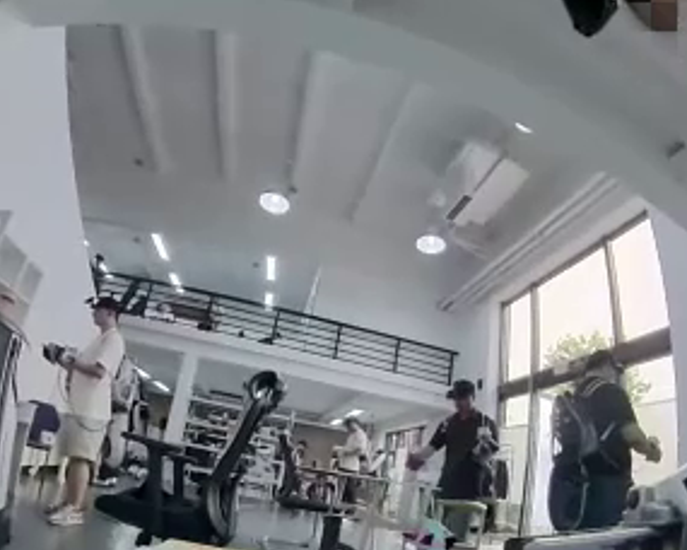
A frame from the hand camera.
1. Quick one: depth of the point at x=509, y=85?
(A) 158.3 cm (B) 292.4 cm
(A) 158.3 cm
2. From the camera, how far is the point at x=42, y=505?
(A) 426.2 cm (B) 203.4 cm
(B) 203.4 cm
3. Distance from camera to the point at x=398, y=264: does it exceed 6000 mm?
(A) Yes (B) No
(A) Yes
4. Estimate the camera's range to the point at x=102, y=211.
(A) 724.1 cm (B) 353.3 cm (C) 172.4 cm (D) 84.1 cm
(A) 724.1 cm
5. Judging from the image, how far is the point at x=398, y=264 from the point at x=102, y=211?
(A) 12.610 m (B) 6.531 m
(B) 6.531 m
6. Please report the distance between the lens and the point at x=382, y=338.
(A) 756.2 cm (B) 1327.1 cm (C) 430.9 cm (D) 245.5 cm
(A) 756.2 cm
